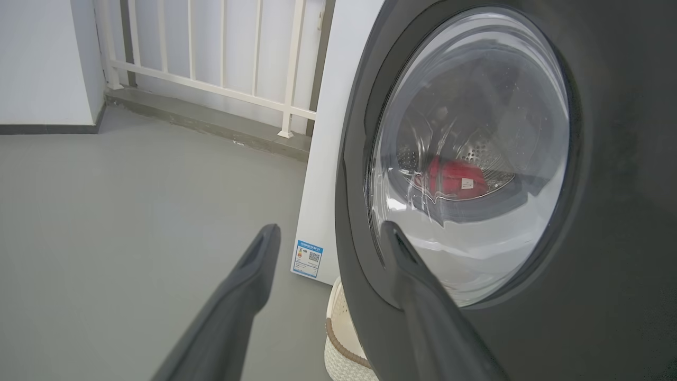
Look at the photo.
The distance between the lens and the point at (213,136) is 127 cm.
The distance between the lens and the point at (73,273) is 53 cm.
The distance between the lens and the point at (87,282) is 52 cm.
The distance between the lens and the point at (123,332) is 45 cm.
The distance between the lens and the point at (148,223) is 71 cm.
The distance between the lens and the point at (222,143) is 123 cm.
